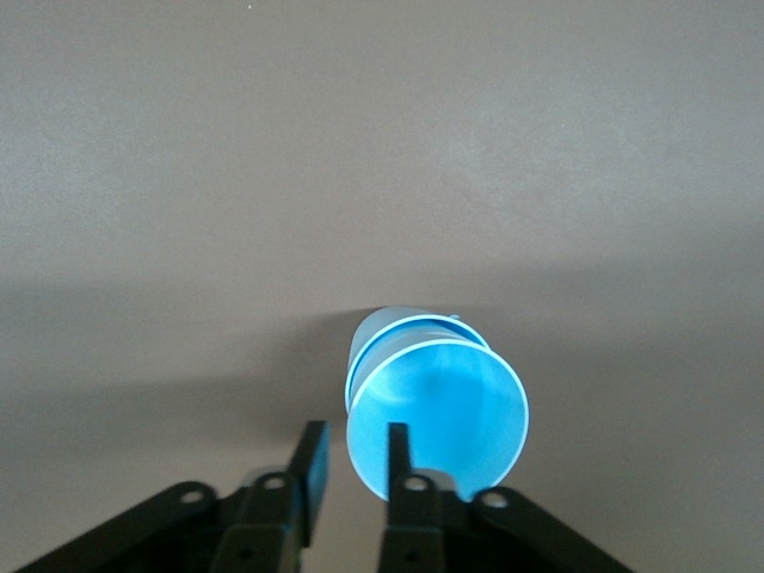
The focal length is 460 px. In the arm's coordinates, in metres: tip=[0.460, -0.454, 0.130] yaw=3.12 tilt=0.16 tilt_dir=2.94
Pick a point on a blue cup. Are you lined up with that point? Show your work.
Blue cup: at (423, 370)
Where the gripper would land: (352, 447)
Error right in the image ≈ 0.054 m
Error up in the image ≈ -0.004 m
Image right, in the arm's axes = (cos(yaw), sin(yaw)) = (cos(3.12), sin(3.12)) = (-1.000, 0.022)
Image up, in the arm's axes = (-sin(yaw), cos(yaw)) = (-0.022, -1.000)
Move = error right · image right + error up · image up = 0.054 · (-1.000, 0.022) + (-0.004) · (-0.022, -1.000) = (-0.054, 0.005) m
Target = tip + move = (0.460, -0.454) + (-0.054, 0.005) = (0.406, -0.449) m
Length of the move = √((-0.054)² + 0.005²) = 0.054 m
Lined up (within 0.02 m)? 0.054 ≥ 0.02, so no
